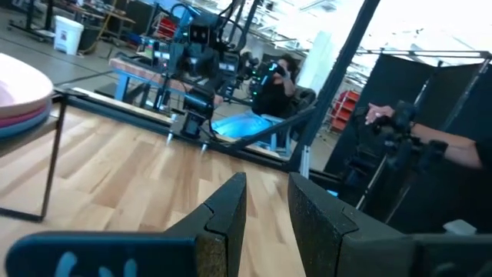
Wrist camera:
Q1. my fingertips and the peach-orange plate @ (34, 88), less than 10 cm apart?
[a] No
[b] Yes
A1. a

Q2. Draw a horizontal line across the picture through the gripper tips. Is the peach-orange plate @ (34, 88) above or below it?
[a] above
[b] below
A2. a

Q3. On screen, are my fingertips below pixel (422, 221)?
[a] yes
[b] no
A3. b

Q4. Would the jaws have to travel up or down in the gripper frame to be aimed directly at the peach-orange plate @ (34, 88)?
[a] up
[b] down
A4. a

